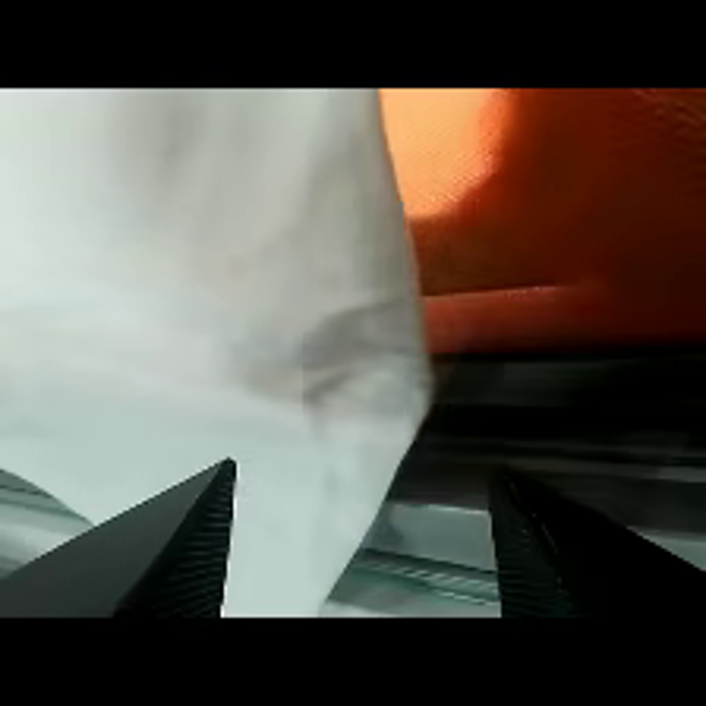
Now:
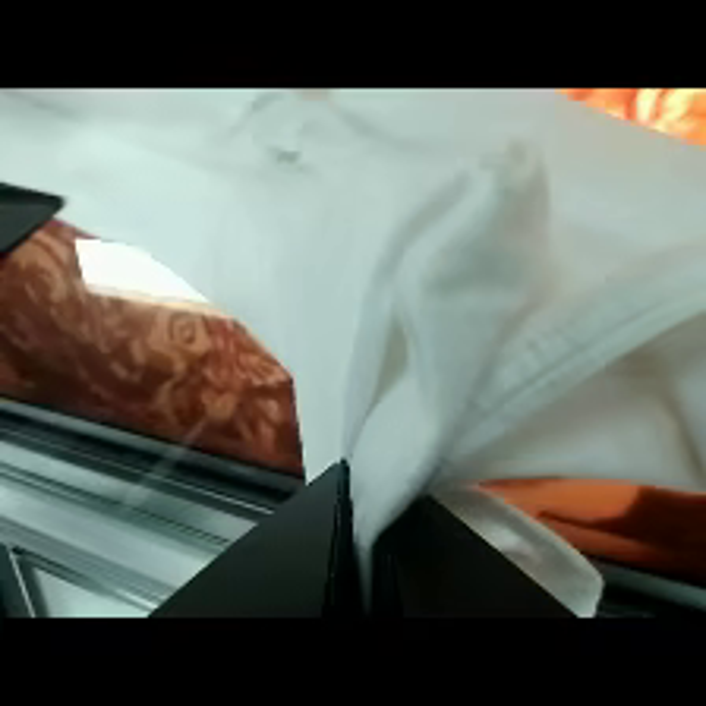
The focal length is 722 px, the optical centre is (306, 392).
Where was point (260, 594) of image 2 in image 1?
on the gripper
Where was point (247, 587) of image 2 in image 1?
on the gripper
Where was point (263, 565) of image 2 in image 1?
on the gripper
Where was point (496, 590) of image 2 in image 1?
on the gripper
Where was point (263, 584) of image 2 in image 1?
on the gripper
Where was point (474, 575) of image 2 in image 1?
on the gripper
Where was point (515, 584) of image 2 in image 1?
on the gripper
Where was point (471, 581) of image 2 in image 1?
on the gripper
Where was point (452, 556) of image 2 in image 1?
on the gripper
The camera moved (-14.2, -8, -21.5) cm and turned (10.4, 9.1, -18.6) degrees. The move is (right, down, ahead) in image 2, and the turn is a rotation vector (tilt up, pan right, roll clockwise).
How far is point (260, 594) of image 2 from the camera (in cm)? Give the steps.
Match in image 1: it moves with the camera, so can't triangulate
Depth ≈ 10.9 cm
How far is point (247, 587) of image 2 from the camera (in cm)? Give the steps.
Match in image 1: it moves with the camera, so can't triangulate
Depth ≈ 11.1 cm
